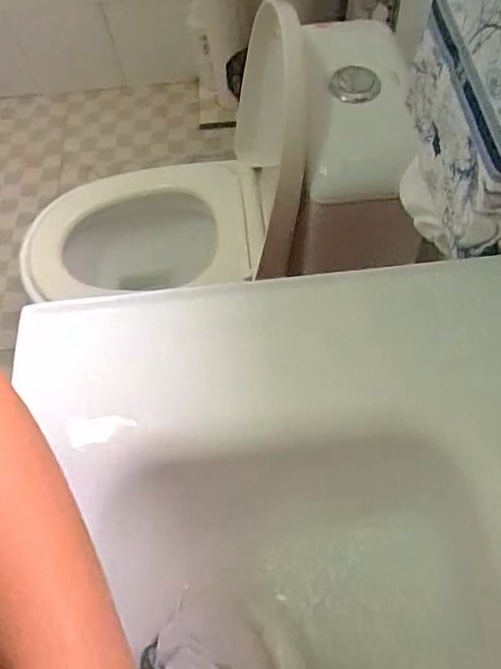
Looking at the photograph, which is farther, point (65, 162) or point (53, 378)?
point (65, 162)

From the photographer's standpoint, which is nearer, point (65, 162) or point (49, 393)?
point (49, 393)

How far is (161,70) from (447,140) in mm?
1481

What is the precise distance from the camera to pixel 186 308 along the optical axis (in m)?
0.53

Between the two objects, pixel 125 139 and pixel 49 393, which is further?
pixel 125 139

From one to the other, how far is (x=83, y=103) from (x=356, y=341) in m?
1.55

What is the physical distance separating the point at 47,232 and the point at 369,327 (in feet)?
2.75

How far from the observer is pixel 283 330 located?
519 mm

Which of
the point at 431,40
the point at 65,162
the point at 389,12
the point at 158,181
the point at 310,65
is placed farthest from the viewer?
the point at 65,162

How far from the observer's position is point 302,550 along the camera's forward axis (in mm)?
531

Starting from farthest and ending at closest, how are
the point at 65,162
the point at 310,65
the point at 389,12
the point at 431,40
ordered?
the point at 65,162, the point at 389,12, the point at 310,65, the point at 431,40

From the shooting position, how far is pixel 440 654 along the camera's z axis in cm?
50.4

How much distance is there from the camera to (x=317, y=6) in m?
1.34

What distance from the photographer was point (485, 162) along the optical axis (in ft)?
1.44

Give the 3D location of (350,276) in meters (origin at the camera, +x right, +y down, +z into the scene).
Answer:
(0.088, -0.052, 0.523)

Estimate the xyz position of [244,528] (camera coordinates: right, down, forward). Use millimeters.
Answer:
(-4, 158, 529)

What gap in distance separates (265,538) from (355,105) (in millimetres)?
558

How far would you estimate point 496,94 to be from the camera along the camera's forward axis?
0.42 m

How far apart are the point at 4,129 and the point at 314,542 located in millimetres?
1626

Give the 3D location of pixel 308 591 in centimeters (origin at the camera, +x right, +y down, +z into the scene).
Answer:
(5.0, 21.1, 53.3)

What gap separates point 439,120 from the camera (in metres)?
0.51

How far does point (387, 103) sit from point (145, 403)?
0.51m

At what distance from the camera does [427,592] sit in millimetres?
512
